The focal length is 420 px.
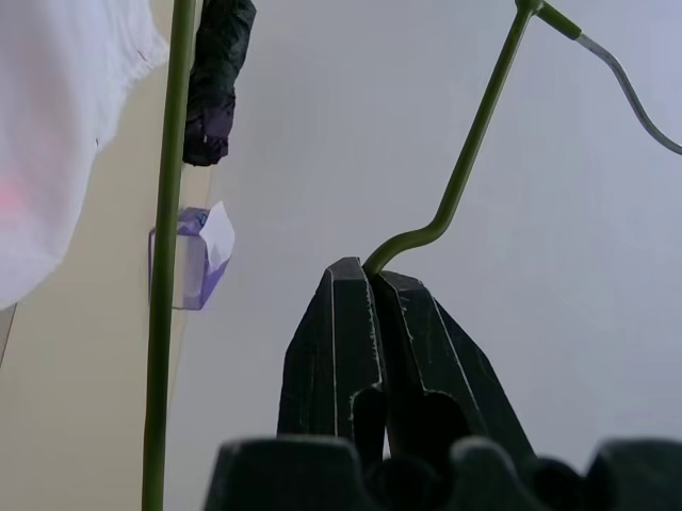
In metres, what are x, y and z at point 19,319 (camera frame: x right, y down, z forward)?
(-0.197, 0.041, 0.257)

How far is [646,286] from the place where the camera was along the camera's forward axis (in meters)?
0.689

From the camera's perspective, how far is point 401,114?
0.724 m

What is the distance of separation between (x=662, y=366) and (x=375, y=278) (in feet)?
2.649

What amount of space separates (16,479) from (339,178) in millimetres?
547

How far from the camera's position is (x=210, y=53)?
20.51 inches

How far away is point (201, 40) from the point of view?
1.716 ft

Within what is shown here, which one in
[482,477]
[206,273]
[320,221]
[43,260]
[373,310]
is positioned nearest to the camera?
[482,477]

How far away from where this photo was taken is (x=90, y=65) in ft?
0.916

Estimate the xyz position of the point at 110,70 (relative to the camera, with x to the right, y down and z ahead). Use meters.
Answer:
(-0.175, -0.141, 0.320)

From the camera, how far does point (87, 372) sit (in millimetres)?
349

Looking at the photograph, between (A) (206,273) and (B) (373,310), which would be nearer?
(B) (373,310)

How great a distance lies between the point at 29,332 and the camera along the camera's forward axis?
26.6 cm

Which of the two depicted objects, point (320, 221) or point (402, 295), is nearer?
point (402, 295)

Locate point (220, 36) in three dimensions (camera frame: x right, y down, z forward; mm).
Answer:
(-149, -274, 527)

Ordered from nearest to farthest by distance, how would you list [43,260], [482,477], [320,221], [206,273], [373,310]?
[482,477], [373,310], [43,260], [206,273], [320,221]

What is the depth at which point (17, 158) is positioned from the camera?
0.690 ft

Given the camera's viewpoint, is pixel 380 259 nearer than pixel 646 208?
Yes

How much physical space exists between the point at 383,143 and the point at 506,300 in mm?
327

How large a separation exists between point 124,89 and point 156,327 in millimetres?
341

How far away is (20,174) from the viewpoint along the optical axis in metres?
0.212

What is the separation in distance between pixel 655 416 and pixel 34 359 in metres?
0.836

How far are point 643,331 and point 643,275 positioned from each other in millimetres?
92
